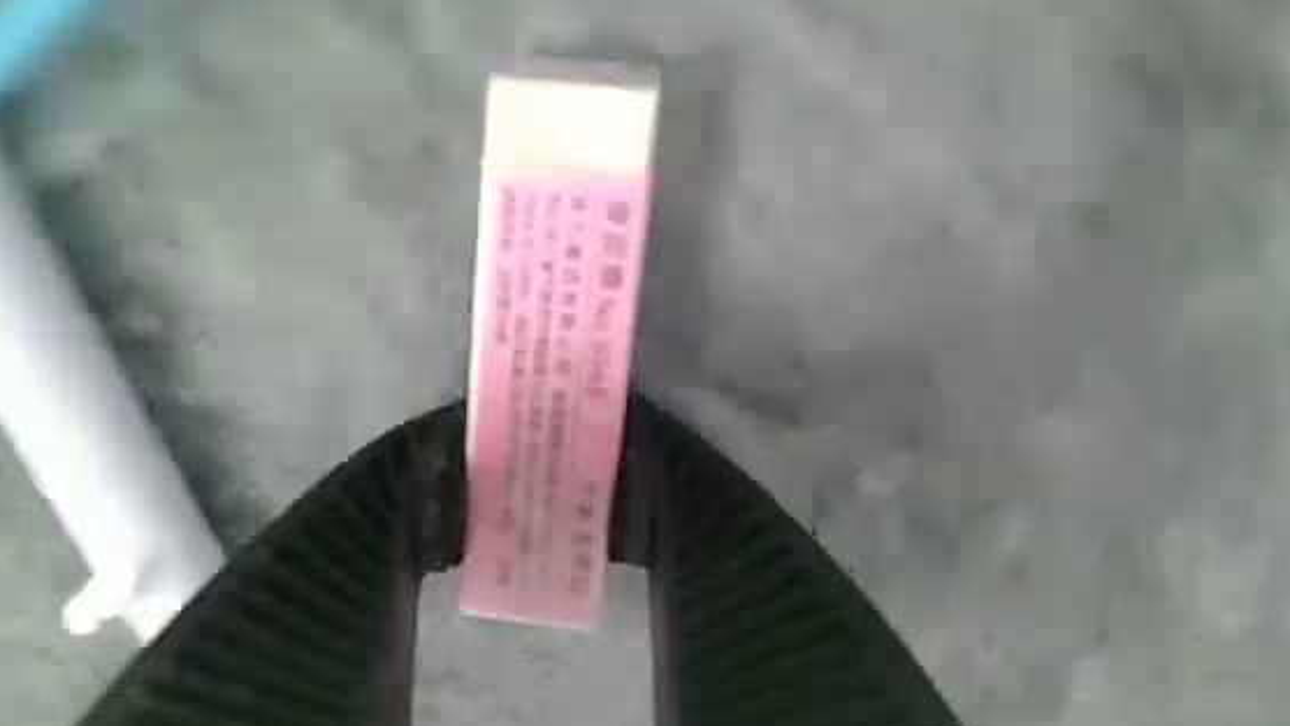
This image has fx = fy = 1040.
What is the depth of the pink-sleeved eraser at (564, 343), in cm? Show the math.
Physical size ≈ 1.6 cm
Edges: (473, 336), (632, 349)
Size in the image = √((632 - 473)² + (349 - 336)²) = 160 px
Depth = focal length · physical size / size in the image = 1040 · 1.6 / 160 = 10.4 cm
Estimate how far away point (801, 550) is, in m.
0.103
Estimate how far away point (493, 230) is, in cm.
10.2
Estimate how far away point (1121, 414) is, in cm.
12.1
